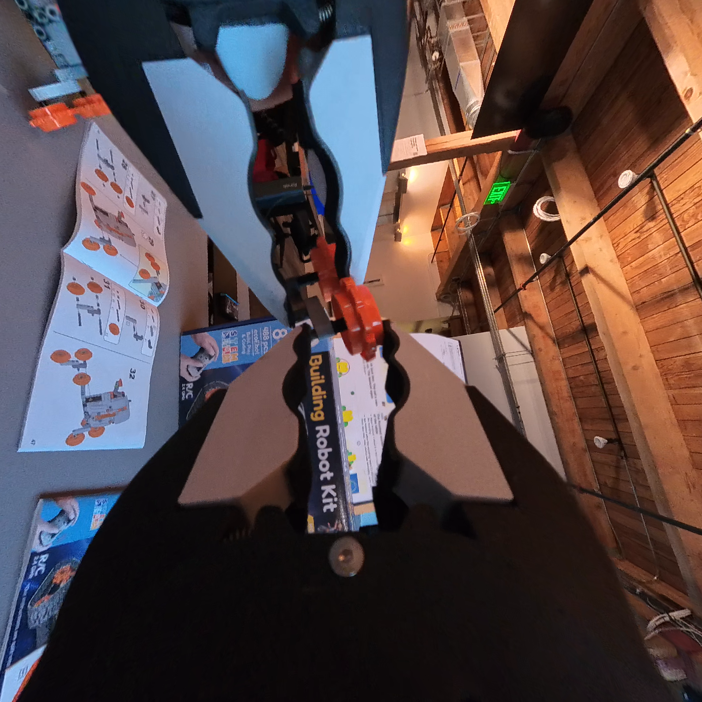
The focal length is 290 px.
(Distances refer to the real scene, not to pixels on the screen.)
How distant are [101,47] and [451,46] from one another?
18.723ft

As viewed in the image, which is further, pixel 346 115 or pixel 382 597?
pixel 346 115

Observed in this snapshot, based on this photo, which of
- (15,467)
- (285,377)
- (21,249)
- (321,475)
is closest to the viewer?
(285,377)

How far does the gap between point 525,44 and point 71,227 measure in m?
3.517

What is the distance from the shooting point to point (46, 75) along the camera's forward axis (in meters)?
0.295

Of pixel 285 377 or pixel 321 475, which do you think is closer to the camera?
pixel 285 377

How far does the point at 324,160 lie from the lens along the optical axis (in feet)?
0.378

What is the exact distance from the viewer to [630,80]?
2462 millimetres

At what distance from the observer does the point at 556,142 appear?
3.170 metres

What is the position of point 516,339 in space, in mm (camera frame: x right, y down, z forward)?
(2625, -189, 4673)

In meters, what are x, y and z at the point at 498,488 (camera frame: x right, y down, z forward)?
(0.032, 0.030, 0.065)

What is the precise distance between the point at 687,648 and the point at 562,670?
379.7 centimetres

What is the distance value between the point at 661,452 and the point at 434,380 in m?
3.590

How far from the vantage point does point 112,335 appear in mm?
321

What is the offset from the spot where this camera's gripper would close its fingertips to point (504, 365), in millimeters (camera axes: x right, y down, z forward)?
(2296, 235, 4263)

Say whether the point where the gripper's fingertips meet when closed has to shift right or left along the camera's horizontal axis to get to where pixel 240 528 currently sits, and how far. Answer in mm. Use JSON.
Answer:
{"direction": "left", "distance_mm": 23}

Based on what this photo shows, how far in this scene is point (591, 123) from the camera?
9.521ft

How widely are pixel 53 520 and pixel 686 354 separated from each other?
3.597m

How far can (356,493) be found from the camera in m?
0.490

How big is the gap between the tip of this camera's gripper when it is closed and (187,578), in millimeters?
119

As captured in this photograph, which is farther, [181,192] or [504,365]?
[504,365]

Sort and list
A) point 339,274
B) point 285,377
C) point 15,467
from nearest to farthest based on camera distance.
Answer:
point 285,377, point 339,274, point 15,467

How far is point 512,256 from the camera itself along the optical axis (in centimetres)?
426.9

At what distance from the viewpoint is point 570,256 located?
11.350 ft

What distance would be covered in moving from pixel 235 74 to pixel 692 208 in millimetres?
3401

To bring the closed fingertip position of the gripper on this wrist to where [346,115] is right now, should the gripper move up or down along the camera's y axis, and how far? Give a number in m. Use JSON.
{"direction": "up", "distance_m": 0.069}

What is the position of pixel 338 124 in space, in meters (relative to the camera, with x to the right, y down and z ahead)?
(-0.004, -0.080, 0.104)
